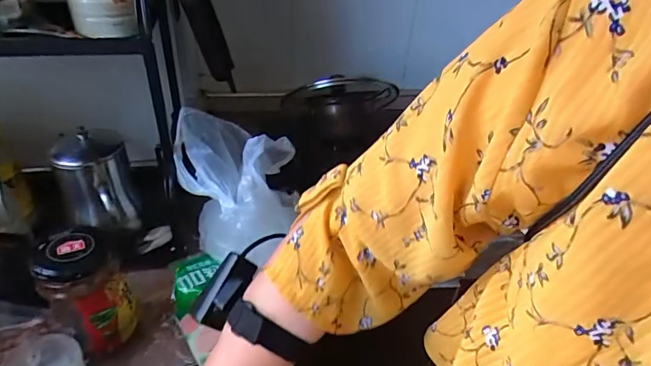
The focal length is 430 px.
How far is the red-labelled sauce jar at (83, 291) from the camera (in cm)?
49.9
